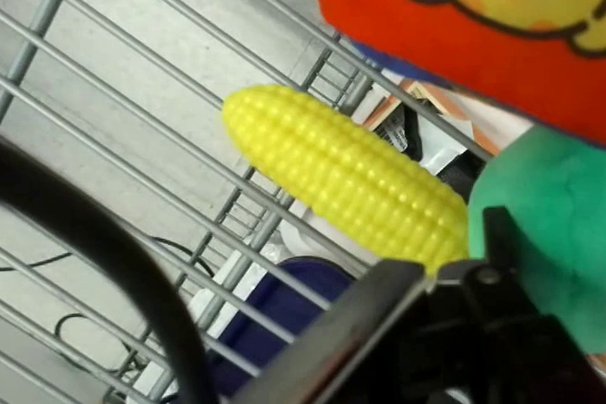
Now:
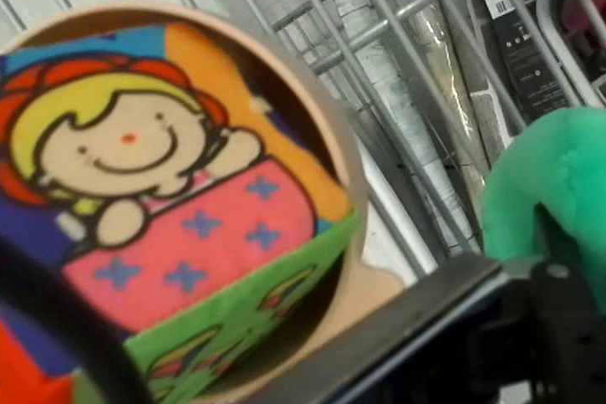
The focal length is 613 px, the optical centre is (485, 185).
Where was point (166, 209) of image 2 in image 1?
out of view
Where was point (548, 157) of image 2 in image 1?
moved
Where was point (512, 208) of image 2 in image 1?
moved
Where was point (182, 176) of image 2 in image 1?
out of view
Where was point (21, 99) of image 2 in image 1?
out of view
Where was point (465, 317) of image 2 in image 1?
on the gripper
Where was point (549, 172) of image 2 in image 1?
moved
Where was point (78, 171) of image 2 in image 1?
out of view
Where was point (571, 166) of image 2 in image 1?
moved
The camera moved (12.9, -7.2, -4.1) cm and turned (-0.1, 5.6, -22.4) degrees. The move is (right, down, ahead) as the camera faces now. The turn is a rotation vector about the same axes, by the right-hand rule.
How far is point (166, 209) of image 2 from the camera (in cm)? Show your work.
In image 1: out of view, so can't triangulate
Estimated depth ≈ 13.6 cm
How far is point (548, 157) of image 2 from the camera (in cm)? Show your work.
In image 1: it moved, so can't triangulate
Estimated depth ≈ 16.5 cm
